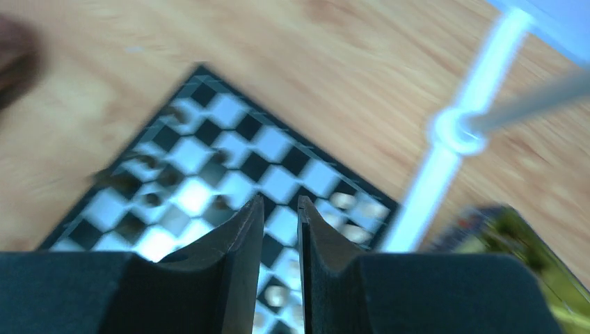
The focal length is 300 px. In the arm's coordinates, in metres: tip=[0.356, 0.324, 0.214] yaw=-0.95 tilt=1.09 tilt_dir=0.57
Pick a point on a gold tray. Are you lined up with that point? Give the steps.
Gold tray: at (490, 229)
Where the gripper would land if it went straight down: (272, 218)
Gap right in the image: about 0.240 m
Gap up in the image: about -0.012 m
Image right, in the arm's axes = (cos(yaw), sin(yaw)) = (cos(-0.95), sin(-0.95)) = (0.582, -0.813)
Image up, in the arm's axes = (-sin(yaw), cos(yaw)) = (0.813, 0.582)
Move = gap right * image right + gap up * image up = 0.240 * (0.582, -0.813) + (-0.012) * (0.813, 0.582) = (0.130, -0.202) m
Target = tip + move = (0.356, 0.324) + (0.130, -0.202) = (0.486, 0.122) m
Length of the move = sqrt(0.130^2 + (-0.202)^2) = 0.240 m
Lined up (within 0.02 m)? 0.240 >= 0.02, so no
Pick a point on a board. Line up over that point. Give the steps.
Board: at (213, 153)
Where the gripper would land if it went straight down: (272, 218)
Gap right in the image: about -0.065 m
Gap up in the image: about 0.069 m
Image right, in the arm's axes = (cos(yaw), sin(yaw)) = (cos(-0.95), sin(-0.95)) = (0.582, -0.813)
Image up, in the arm's axes = (-sin(yaw), cos(yaw)) = (0.813, 0.582)
Move = gap right * image right + gap up * image up = -0.065 * (0.582, -0.813) + 0.069 * (0.813, 0.582) = (0.018, 0.093) m
Target = tip + move = (0.356, 0.324) + (0.018, 0.093) = (0.374, 0.417) m
Length of the move = sqrt(0.018^2 + 0.093^2) = 0.095 m
Lined up to begin with (within 0.02 m)? 0.095 >= 0.02, so no
